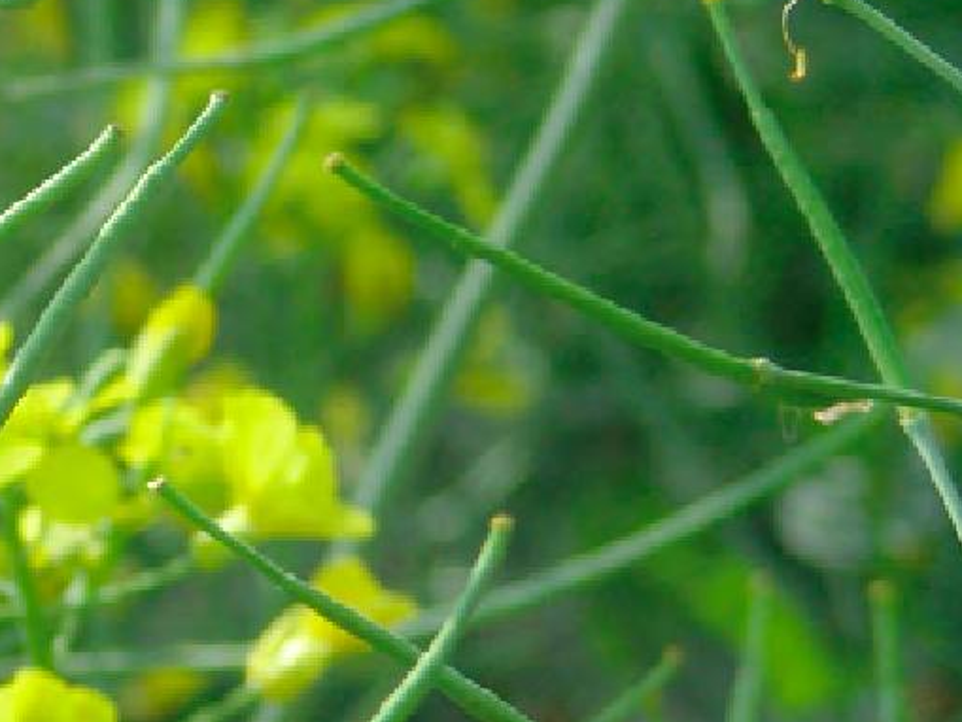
(1) How far does the camera sit from the out-of-focus yellow blossom at pixel 244,464? Answer in centimeters. Number only.
Solution: 24.3
(2) Kindly provide the distance between the bright yellow bloom at bottom at pixel 316,636 and the out-of-focus yellow blossom at pixel 244,464. Answer in centimeters. Number only.
Solution: 1.1
(3) How far is the bright yellow bloom at bottom at pixel 316,636 from where the picture was taken? Answer in centimeters. Number only.
Solution: 24.4
